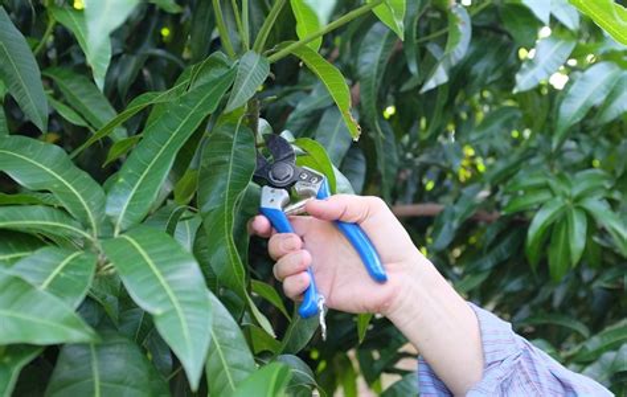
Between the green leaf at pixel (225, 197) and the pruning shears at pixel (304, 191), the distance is 0.11 meters.
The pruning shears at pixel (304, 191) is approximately 0.06 meters in width.
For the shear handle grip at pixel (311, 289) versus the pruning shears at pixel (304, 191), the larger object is the pruning shears.
